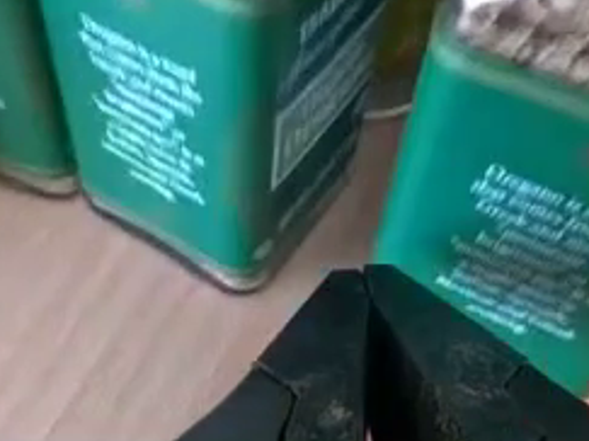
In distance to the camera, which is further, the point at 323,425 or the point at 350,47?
the point at 350,47

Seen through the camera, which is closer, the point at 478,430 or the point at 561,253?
the point at 478,430

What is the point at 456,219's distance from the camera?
104 mm

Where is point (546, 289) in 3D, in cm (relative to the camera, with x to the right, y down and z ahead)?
(3.4, 0.9, 10.8)

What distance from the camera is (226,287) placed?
0.149 m

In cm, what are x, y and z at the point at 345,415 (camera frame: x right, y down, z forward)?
(0.4, 1.6, 6.6)

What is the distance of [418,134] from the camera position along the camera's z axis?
9.7 centimetres

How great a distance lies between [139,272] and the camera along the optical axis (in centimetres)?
15.0

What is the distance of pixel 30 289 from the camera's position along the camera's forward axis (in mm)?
147

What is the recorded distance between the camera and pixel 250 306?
0.486 feet

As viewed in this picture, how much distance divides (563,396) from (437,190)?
0.038 meters

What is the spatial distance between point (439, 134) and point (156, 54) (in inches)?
1.55

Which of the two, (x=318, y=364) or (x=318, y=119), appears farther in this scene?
(x=318, y=119)

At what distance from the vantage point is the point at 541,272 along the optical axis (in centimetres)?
10.6

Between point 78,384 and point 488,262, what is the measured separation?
7.3 cm

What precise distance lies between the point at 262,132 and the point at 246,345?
0.049 meters

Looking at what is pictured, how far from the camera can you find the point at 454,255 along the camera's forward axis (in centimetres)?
11.0

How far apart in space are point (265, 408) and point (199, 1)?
4.9 centimetres

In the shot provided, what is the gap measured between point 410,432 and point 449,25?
1.69 inches

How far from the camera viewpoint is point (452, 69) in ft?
0.282

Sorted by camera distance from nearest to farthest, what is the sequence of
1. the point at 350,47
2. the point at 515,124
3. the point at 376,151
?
the point at 515,124 → the point at 350,47 → the point at 376,151

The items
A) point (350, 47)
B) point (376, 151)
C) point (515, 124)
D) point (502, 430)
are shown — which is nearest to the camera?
point (502, 430)

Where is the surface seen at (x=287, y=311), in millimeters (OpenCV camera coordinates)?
(-1, 17, 148)
